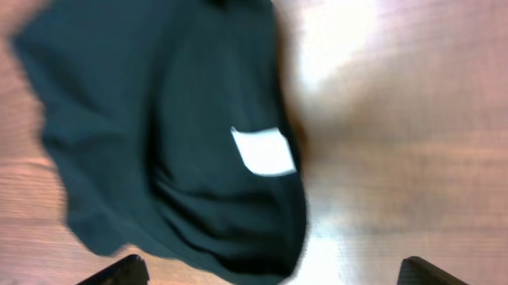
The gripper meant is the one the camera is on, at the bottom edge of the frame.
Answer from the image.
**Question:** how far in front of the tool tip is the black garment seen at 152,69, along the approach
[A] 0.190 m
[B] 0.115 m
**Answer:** B

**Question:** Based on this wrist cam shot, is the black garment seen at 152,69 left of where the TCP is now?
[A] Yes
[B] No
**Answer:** A

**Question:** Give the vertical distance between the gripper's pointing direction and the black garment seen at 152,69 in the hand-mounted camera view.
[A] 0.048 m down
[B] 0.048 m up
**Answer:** B

